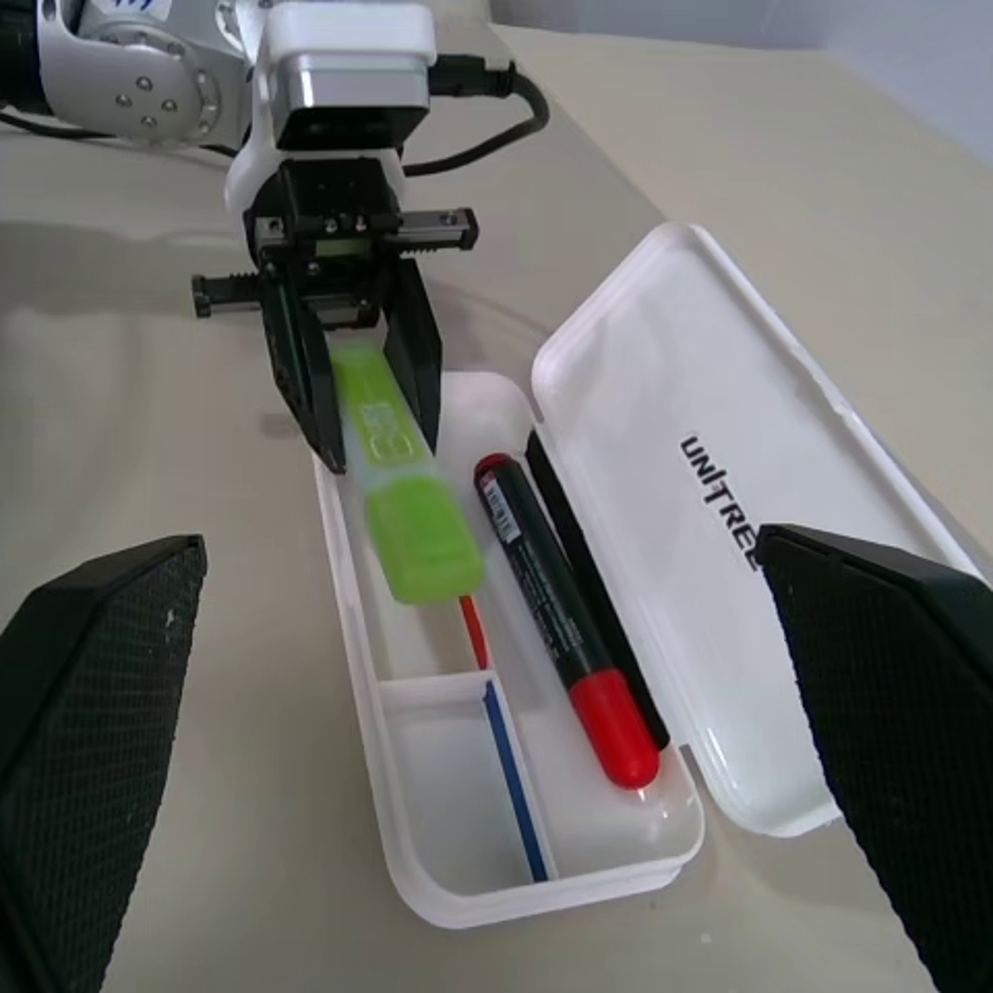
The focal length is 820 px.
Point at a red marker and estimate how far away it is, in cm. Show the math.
Location: (565, 621)
Endpoints: (482, 461), (648, 786)
Size in the image = sqrt((648 - 482)**2 + (786 - 461)**2) = 365 px
Actual size ~ 12.8 cm
Distance from the camera = focal length * actual size / size in the image = 820 * 12.8 / 365 = 28.8 cm
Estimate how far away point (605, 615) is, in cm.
27.3
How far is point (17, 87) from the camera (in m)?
0.300
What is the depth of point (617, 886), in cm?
22.0
